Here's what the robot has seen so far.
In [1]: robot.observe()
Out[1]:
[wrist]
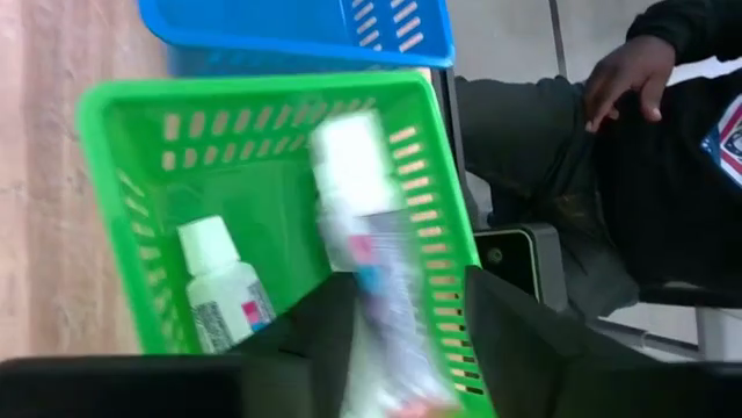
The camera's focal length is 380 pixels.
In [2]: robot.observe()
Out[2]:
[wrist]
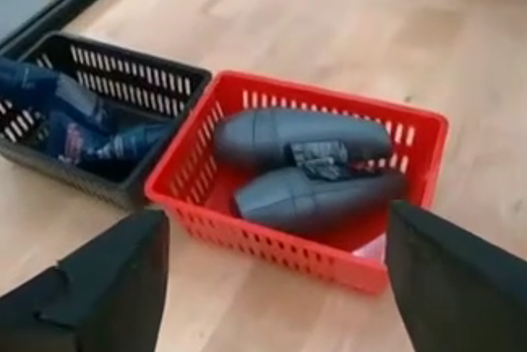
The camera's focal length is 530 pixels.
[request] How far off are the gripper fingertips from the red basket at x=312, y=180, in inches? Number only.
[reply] 8.1
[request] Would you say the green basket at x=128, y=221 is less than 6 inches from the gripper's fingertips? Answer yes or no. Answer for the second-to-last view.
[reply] yes
